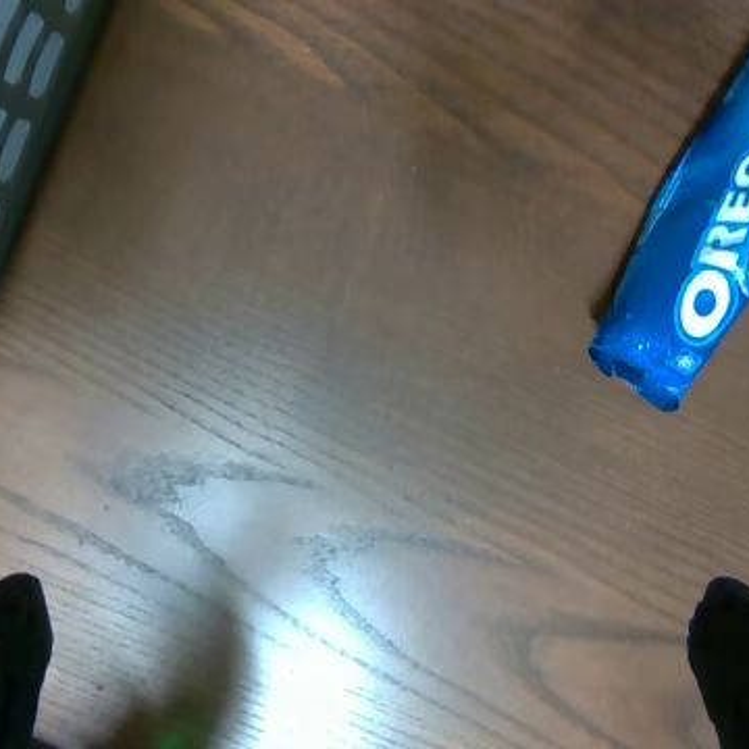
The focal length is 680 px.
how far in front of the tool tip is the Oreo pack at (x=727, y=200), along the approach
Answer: 8.9 inches
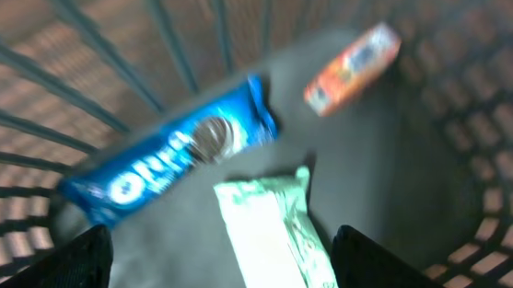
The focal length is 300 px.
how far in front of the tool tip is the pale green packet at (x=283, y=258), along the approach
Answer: 4.1 inches
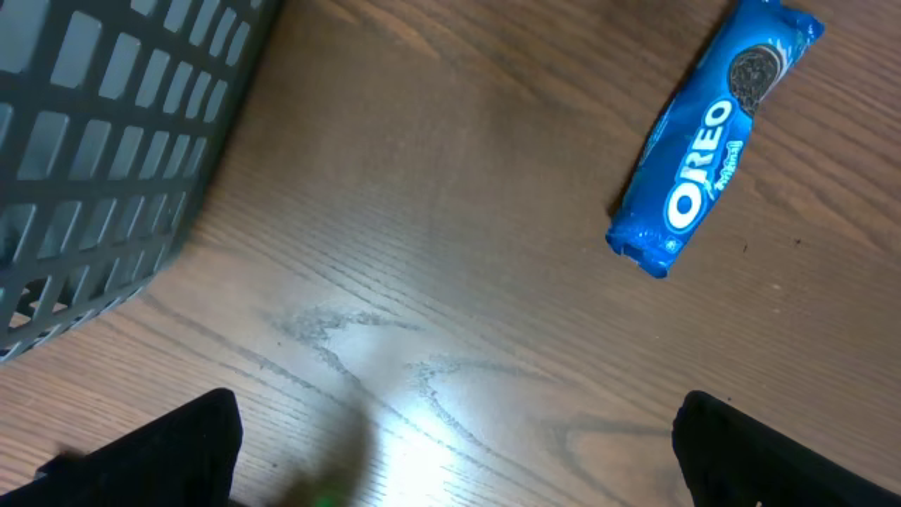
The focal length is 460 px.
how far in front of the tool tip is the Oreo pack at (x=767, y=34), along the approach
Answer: 9.7 inches
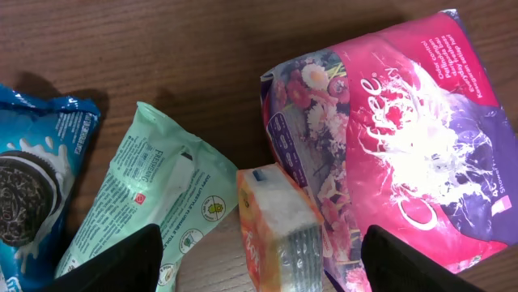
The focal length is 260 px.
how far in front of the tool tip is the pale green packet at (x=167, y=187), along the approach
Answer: 1.7 inches
